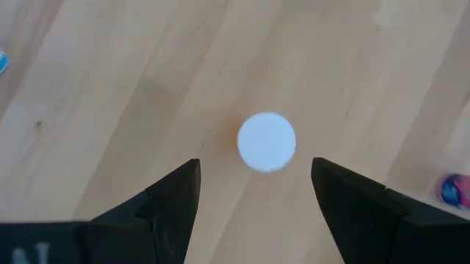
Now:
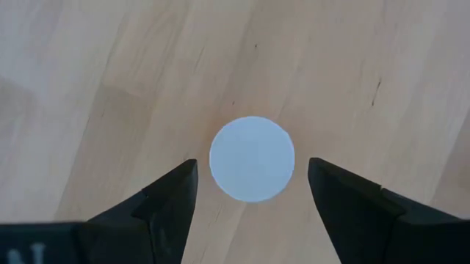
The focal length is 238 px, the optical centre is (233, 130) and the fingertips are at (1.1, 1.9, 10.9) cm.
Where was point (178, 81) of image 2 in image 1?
[206, 81]
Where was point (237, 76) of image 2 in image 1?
[251, 82]
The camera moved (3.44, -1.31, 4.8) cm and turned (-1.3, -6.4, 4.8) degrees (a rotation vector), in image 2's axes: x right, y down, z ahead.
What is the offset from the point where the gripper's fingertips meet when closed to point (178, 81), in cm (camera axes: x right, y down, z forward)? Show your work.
Match in image 1: (206, 81)
Lens distortion: small
With the camera's turn undone = (206, 81) rotated by (1.3, 6.4, -4.8) degrees = (228, 77)
Disparity in x = 228 - 178 = 50 px
Pixels from centre = 228 - 233 = -5 px
Depth = (focal length * move right - pixels from centre * move ahead) / disparity = (238 * 3.44 - (-5) * 4.8) / 50 = (818.72 - (-24)) / 50 = 842.72 / 50 = 16.9 cm
Right of the camera = (x - centre x) * depth / focal length = (178 - 233) * 16.9 / 238 = -3.9 cm
Down from the camera = (y - centre y) * depth / focal length = (81 - 130) * 16.9 / 238 = -3.5 cm
From the fingertips = (right, down, depth) - fingertips = (-3.9, -3.5, 16.9) - (1.1, 1.9, 10.9) = (-5.0, -5.4, 6.0) cm
Between the fingers? no
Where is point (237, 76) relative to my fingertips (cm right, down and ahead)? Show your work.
Match in image 1: (251, 82)
Lens distortion: small
With the camera's turn undone = (251, 82) rotated by (1.3, 6.4, -4.8) degrees = (274, 73)
Disparity in x = 274 - 237 = 37 px
Pixels from centre = 274 - 233 = 41 px
Depth = (focal length * move right - pixels from centre * move ahead) / disparity = (238 * 3.44 - 41 * 4.8) / 37 = (818.72 - 196.8) / 37 = 621.92 / 37 = 16.8 cm
Right of the camera = (x - centre x) * depth / focal length = (237 - 233) * 16.8 / 238 = 0.3 cm
Down from the camera = (y - centre y) * depth / focal length = (76 - 130) * 16.8 / 238 = -3.8 cm
From the fingertips = (right, down, depth) - fingertips = (0.3, -3.8, 16.8) - (1.1, 1.9, 10.9) = (-0.8, -5.7, 5.9) cm
Between the fingers? no
